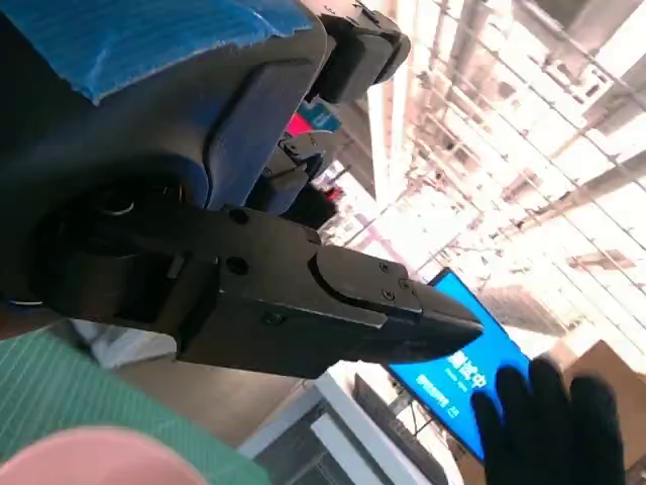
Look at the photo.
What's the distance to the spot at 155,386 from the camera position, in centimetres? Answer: 170.1
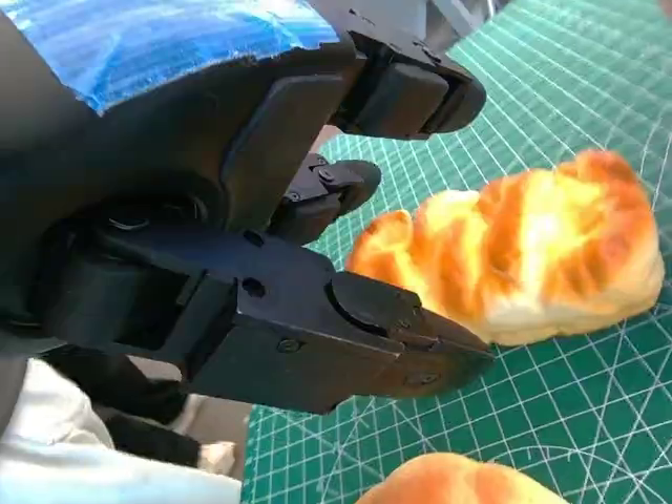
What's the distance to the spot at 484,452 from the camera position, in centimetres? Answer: 13.7
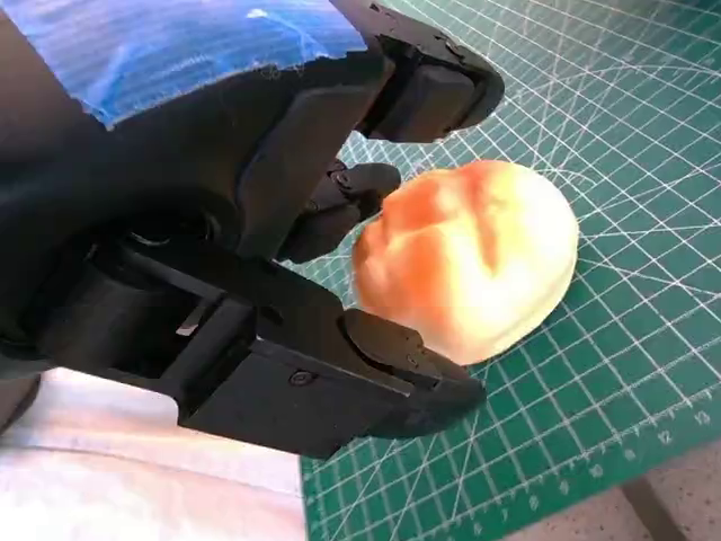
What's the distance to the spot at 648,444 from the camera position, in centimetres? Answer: 11.4
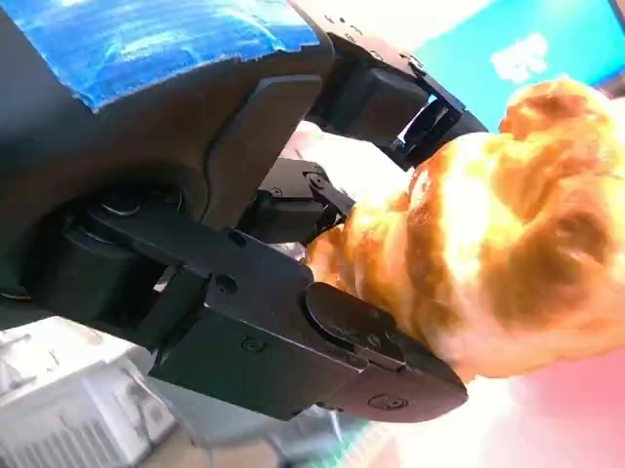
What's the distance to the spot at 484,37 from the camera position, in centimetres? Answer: 101.5
